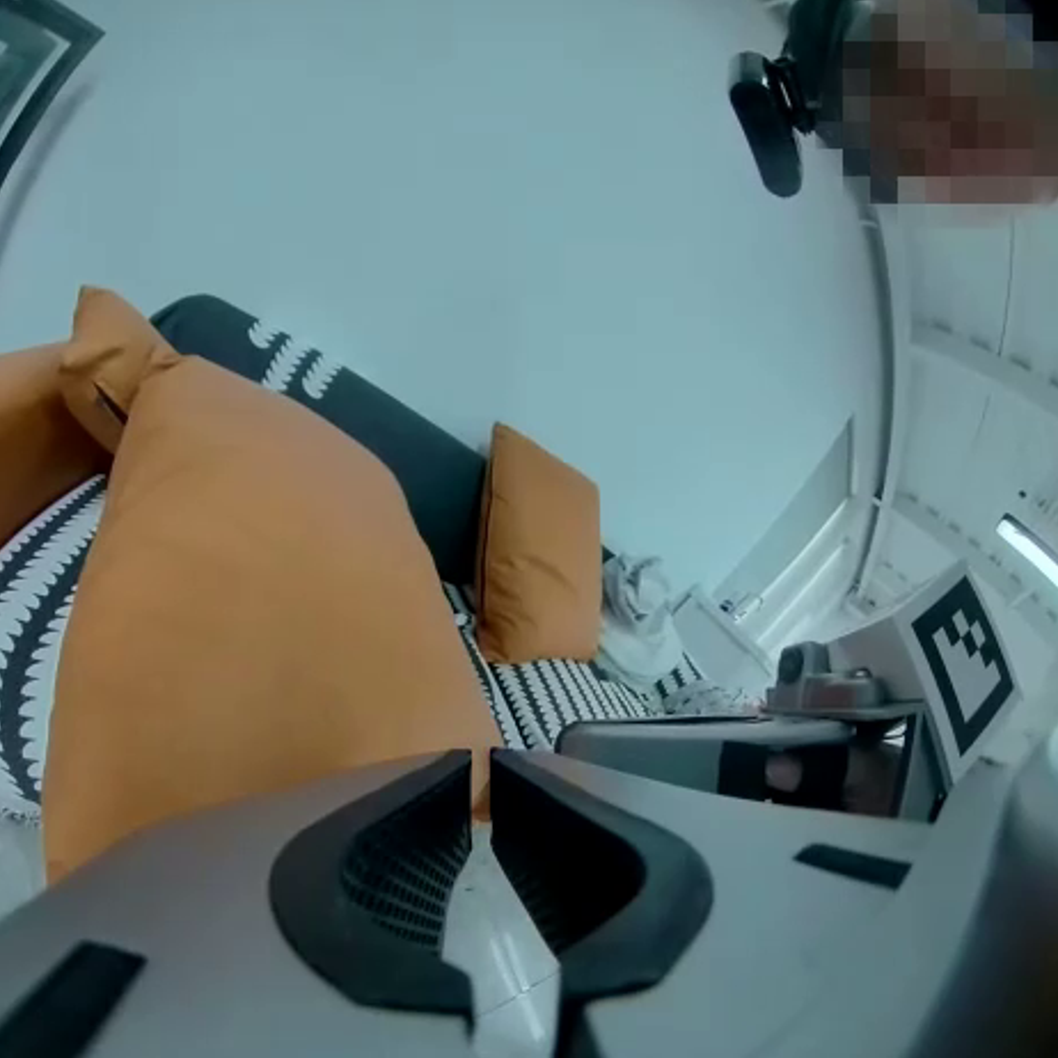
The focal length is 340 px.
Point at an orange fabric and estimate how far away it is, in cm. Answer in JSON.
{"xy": [539, 587], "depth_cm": 72.2}
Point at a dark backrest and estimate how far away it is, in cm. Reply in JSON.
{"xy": [440, 477], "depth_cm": 76.7}
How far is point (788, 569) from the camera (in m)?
2.371
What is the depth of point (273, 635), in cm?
17.7
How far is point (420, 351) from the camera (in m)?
0.655
